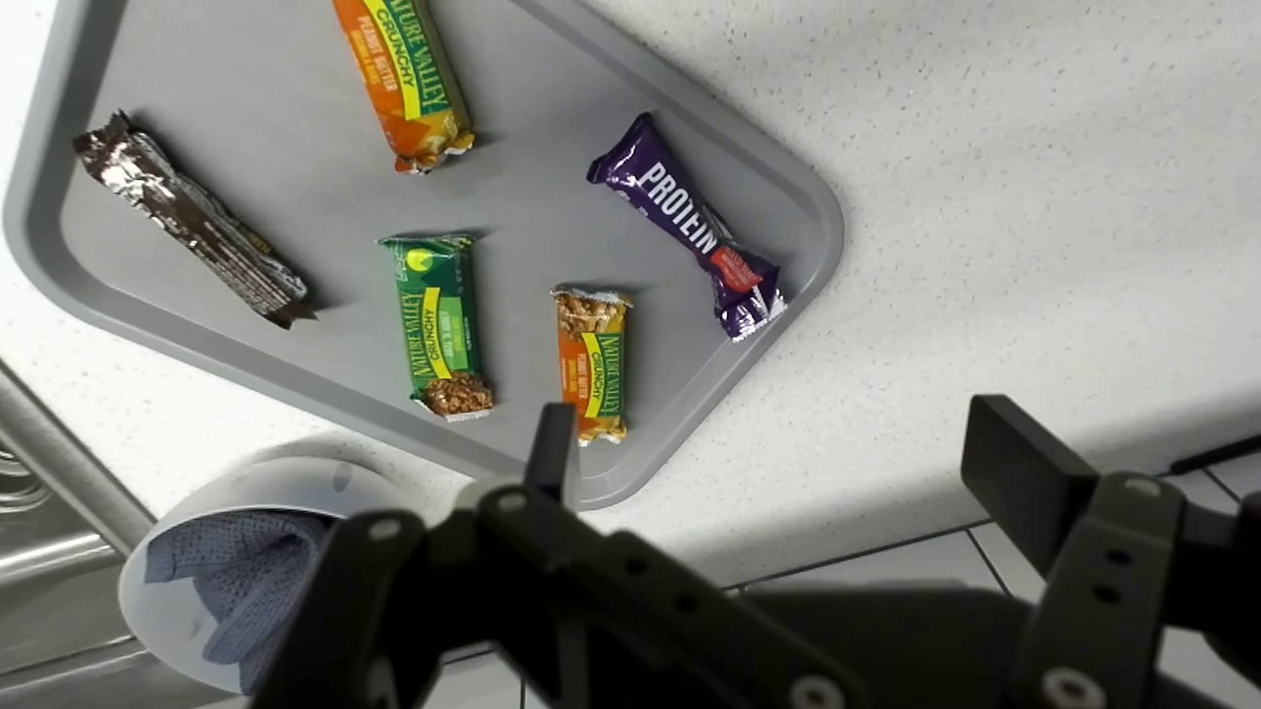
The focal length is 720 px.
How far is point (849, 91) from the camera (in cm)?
40.7
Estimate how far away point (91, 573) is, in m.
0.688
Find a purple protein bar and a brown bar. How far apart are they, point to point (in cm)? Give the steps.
Purple protein bar: at (680, 216), depth ≈ 40.3 cm
Brown bar: at (192, 223), depth ≈ 37.8 cm
Gap across the image ≈ 25.8 cm
Depth gap = 40.3 - 37.8 = 2.5 cm
Total distance = √(gap across the image² + depth gap²) = √(25.8² + 2.5²) = 25.9 cm
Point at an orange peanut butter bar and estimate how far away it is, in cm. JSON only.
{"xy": [595, 360], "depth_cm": 45.6}
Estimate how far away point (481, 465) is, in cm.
51.3
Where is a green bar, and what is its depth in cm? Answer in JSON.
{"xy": [438, 319], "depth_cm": 43.2}
